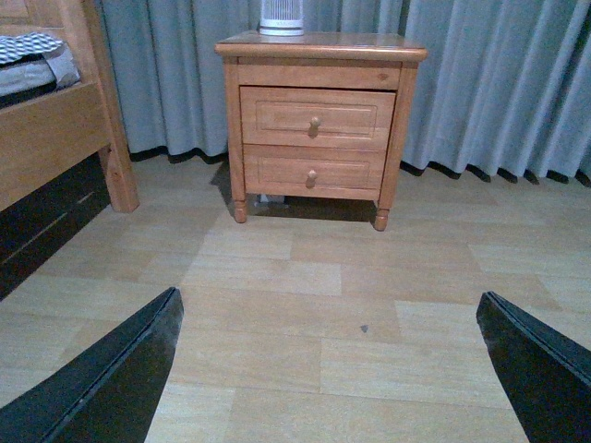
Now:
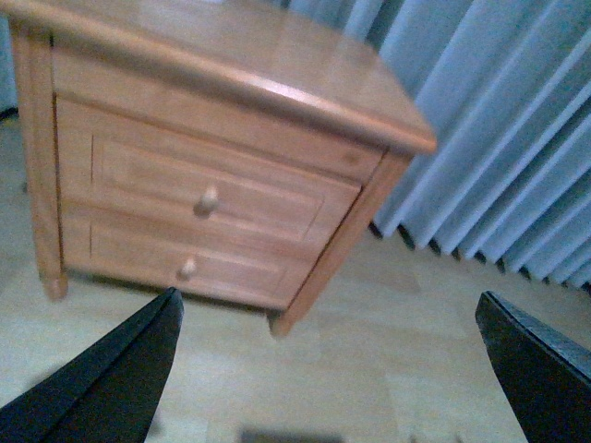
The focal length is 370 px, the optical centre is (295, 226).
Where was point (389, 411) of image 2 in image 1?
hidden
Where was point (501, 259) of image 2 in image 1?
out of view
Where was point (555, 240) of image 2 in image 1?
out of view
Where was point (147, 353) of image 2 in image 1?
on the gripper
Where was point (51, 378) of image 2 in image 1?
on the gripper
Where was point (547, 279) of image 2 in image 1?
out of view
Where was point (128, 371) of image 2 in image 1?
on the gripper
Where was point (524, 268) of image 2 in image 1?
out of view
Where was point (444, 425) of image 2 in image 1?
out of view
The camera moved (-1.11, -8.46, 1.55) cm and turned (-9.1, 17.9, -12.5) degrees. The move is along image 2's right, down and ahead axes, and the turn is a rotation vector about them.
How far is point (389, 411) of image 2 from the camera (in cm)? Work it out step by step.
Same point in image 1: hidden, so can't triangulate
Estimated depth ~ 70.5 cm
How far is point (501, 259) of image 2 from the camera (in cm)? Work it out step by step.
Same point in image 1: out of view, so can't triangulate
Estimated depth ~ 125.9 cm
